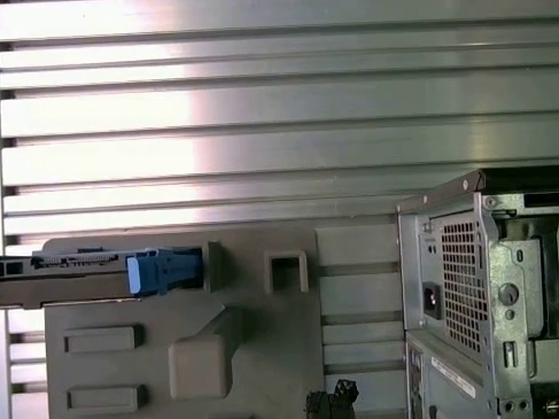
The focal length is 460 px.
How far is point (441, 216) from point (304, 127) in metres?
0.138

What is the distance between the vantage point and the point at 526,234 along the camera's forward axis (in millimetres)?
197

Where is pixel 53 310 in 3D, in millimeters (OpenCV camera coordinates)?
(-178, 80, 361)

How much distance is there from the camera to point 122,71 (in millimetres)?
384

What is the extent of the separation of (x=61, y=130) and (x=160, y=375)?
21.5 cm

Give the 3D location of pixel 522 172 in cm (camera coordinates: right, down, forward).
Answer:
(10.8, -1.6, 19.7)

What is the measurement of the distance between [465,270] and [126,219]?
0.855 ft

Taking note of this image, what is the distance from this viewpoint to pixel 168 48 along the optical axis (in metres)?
0.384

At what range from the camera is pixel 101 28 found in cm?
38.7

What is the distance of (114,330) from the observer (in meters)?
0.349

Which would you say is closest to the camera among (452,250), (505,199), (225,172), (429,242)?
(505,199)

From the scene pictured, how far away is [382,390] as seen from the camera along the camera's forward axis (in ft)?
1.168

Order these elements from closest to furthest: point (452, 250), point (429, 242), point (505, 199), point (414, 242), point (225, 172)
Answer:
point (505, 199) → point (452, 250) → point (429, 242) → point (414, 242) → point (225, 172)

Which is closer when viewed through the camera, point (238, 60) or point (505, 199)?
point (505, 199)

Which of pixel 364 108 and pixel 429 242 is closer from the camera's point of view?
pixel 429 242

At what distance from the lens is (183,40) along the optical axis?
38.5 cm

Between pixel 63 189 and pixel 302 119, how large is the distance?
20.3 centimetres

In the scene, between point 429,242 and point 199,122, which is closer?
point 429,242

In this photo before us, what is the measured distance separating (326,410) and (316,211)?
232 mm

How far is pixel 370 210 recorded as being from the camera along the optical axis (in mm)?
369

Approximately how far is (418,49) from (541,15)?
11.0 centimetres

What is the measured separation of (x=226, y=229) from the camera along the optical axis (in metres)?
0.372

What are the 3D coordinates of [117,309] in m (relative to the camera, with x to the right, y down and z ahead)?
(-0.127, 0.079, 0.358)
